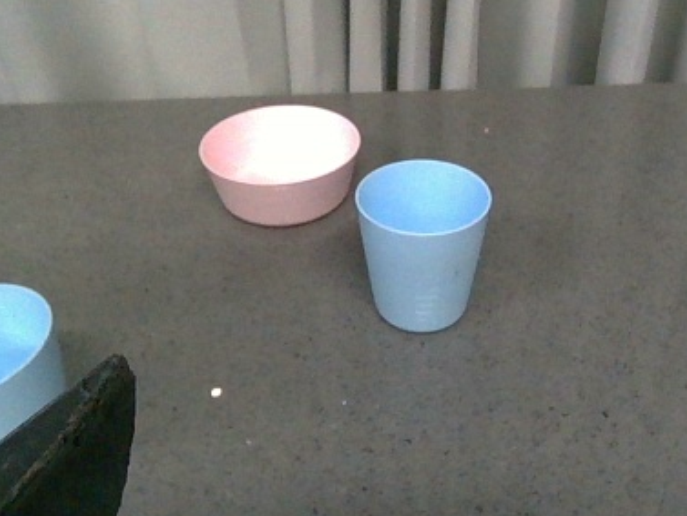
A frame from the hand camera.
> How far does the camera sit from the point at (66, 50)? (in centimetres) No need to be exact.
70cm
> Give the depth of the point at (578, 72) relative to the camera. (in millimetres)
733mm
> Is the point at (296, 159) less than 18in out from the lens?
Nope
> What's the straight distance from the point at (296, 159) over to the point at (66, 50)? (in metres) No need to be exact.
0.28m
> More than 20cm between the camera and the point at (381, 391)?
Yep
